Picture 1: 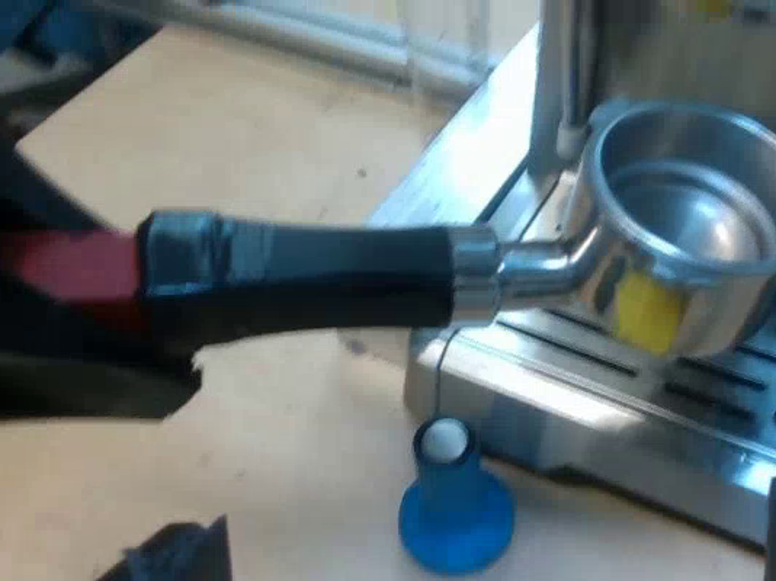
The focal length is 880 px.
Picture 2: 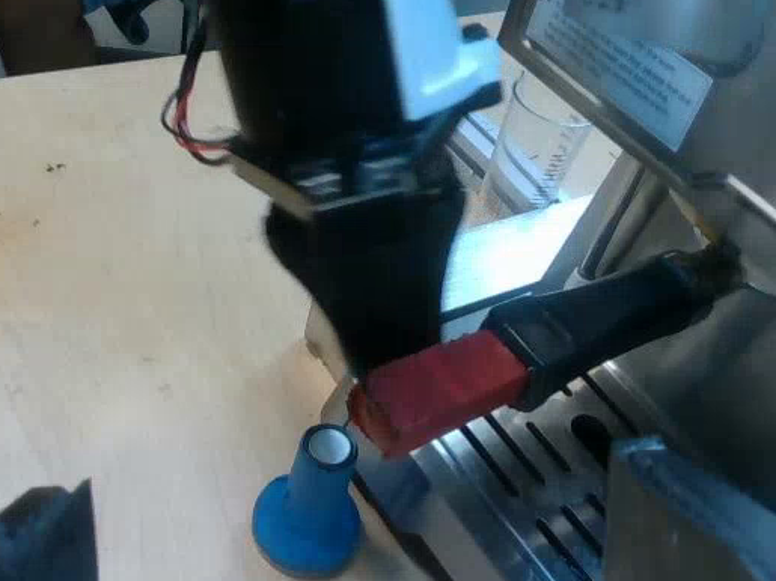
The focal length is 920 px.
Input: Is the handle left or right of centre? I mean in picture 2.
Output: Right.
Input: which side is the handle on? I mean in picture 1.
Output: Left.
